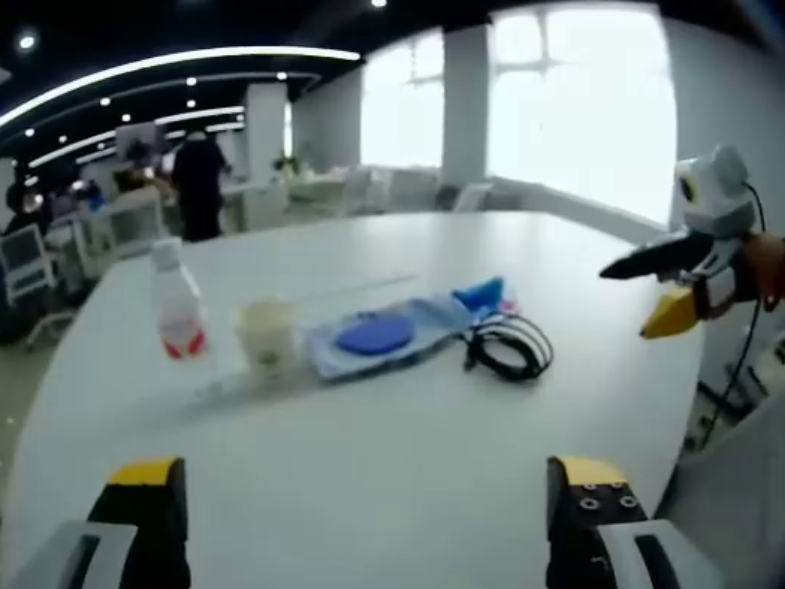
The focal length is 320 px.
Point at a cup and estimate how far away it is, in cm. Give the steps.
Position in the image: (266, 323)
Opposite edges: (265, 299), (269, 378)
Apparent size = √((269 − 265)² + (378 − 299)²) = 79 px
Real size ≈ 8.9 cm
Depth = focal length × real size / apparent size = 320 × 8.9 / 79 = 36.1 cm
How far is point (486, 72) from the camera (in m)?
2.07
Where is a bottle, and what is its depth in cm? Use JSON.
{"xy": [177, 290], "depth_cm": 25.5}
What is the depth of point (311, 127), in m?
5.11
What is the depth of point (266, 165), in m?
4.95
